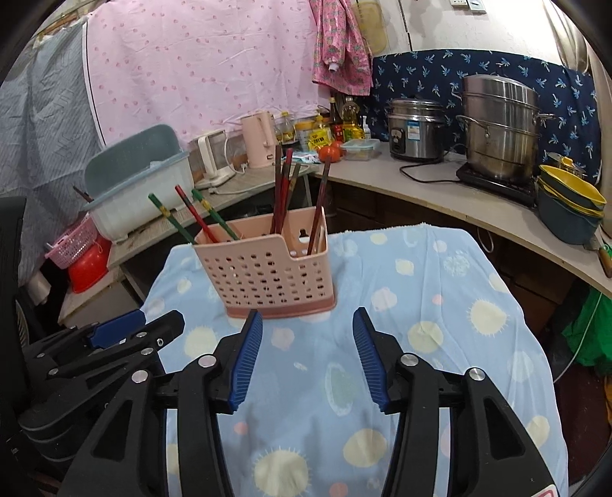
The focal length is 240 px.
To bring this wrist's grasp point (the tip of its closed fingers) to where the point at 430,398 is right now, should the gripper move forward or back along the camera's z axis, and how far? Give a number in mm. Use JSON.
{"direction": "back", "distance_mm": 73}

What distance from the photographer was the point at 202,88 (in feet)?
2.458

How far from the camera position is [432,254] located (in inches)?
15.62

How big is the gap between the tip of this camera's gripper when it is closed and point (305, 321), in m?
0.227

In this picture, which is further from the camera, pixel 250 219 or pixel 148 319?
pixel 148 319

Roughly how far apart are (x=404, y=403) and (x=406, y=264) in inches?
14.43

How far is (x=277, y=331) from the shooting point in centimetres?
34.3

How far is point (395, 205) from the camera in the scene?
75.0 centimetres

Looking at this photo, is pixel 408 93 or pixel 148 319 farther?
pixel 408 93

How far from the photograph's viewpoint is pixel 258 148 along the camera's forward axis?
0.918 m

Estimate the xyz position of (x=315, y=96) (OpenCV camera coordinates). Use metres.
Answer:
(0.045, -0.898, 1.106)

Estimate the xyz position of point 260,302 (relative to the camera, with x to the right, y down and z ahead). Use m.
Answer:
(-0.072, 0.070, 0.357)

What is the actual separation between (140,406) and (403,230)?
19.49 inches

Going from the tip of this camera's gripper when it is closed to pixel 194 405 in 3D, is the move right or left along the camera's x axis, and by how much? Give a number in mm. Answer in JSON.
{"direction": "left", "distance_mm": 34}

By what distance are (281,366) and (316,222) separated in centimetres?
20.2

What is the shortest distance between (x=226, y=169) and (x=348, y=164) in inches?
19.49

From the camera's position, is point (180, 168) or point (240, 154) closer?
point (180, 168)

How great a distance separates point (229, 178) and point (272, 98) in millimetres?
504

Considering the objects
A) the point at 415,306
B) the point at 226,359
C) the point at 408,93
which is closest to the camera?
the point at 226,359

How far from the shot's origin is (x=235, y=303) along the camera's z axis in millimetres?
364

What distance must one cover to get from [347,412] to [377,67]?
4.599ft

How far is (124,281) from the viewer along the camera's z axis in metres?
0.607

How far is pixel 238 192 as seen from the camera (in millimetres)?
724

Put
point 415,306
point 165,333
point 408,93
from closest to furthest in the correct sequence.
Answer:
point 165,333 < point 415,306 < point 408,93

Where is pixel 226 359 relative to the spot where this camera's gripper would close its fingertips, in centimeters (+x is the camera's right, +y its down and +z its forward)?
(-3.1, 0.1, -5.1)

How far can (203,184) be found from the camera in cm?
84.7

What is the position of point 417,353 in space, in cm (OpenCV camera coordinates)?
(14.0, 12.3, 26.4)
